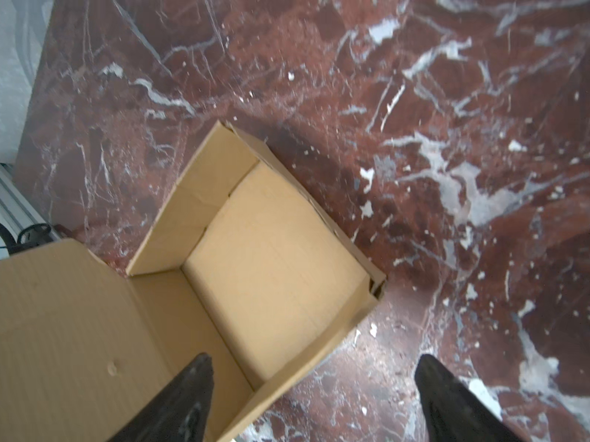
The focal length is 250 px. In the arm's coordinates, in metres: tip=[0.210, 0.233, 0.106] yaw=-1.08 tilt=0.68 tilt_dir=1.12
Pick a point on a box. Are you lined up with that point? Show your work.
Box: pixel (252, 284)
Going straight down, the gripper lands at: (344, 326)
Offset right in the image ≈ -0.100 m
Offset up in the image ≈ 0.007 m
Image right, in the arm's axes = (cos(yaw), sin(yaw)) = (cos(-1.08), sin(-1.08)) = (0.471, -0.882)
Image up, in the arm's axes = (-sin(yaw), cos(yaw)) = (0.882, 0.471)
Move = offset right * image right + offset up * image up = -0.100 * (0.471, -0.882) + 0.007 * (0.882, 0.471) = (-0.041, 0.091) m
New position = tip + move = (0.210, 0.233) + (-0.041, 0.091) = (0.169, 0.324) m
Distance to move = sqrt((-0.041)^2 + 0.091^2) = 0.100 m
Lined up (within 0.02 m)? 0.100 >= 0.02, so no
